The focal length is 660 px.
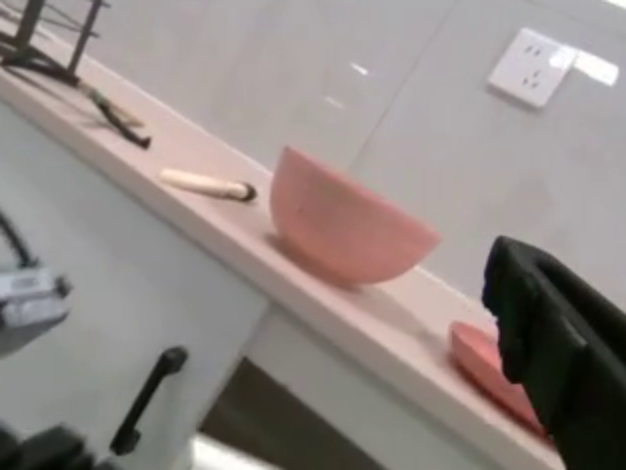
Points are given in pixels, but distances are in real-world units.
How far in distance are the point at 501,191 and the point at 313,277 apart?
0.583 metres

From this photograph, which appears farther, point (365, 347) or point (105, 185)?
point (105, 185)

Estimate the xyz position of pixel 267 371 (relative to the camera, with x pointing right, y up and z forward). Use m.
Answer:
(-0.034, -0.097, 0.459)

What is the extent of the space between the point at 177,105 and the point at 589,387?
118.0cm

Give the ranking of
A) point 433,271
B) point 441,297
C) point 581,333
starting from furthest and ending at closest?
point 433,271, point 441,297, point 581,333

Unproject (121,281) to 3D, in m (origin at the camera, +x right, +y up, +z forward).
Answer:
(-0.156, -0.037, 0.509)

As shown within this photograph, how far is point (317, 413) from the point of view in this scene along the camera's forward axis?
1.453 feet

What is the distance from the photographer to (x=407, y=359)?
41.8 centimetres

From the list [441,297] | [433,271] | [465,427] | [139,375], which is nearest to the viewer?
[465,427]

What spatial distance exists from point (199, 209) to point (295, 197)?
7.4cm

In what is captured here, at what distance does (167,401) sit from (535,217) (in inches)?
26.20

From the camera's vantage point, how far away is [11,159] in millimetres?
562

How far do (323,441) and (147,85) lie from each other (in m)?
0.964

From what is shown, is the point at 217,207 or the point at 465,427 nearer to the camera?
the point at 465,427

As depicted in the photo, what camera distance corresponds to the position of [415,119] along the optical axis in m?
1.054

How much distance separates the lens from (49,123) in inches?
20.94

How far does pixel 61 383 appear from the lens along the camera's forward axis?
527 millimetres

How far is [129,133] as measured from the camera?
23.60 inches

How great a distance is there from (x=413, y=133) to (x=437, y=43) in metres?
0.138

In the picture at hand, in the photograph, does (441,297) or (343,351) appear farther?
(441,297)

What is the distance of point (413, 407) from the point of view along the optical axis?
0.420 meters

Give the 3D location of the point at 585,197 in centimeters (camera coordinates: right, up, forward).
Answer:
(35.8, 4.9, 96.7)

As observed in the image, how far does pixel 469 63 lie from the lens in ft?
3.389
